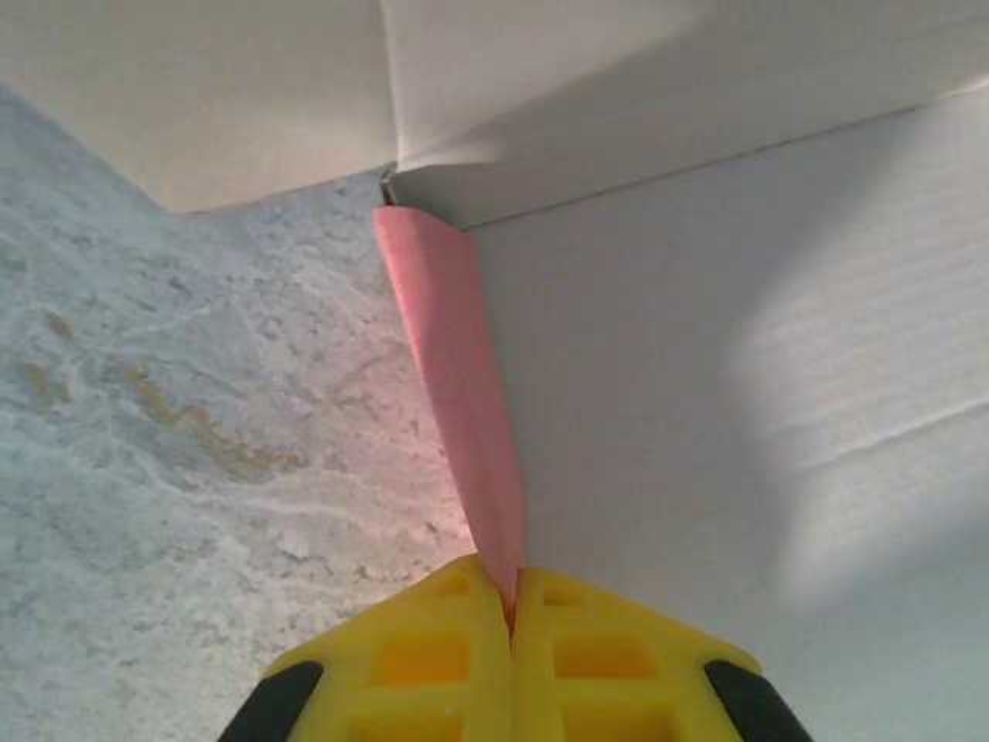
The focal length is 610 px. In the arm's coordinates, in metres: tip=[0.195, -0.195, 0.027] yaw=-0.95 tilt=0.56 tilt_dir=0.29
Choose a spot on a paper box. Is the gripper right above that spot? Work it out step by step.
Paper box: at (719, 364)
Spot straight below the gripper: (494, 576)
Gap right in the picture ≈ 0.043 m
Gap up in the picture ≈ 0.038 m
Picture right, in the arm's axes = (cos(yaw), sin(yaw)) = (cos(-0.95), sin(-0.95)) = (0.582, -0.813)
Picture up, in the arm's axes = (-sin(yaw), cos(yaw)) = (0.813, 0.582)
Move = gap right · picture right + gap up · picture up = 0.043 · (0.582, -0.813) + 0.038 · (0.813, 0.582) = (0.056, -0.013) m
New position = tip + move = (0.195, -0.195) + (0.056, -0.013) = (0.251, -0.208) m
Distance to move = √(0.056² + (-0.013)²) = 0.057 m
Lined up (within 0.02 m)? 0.057 ≥ 0.02, so no
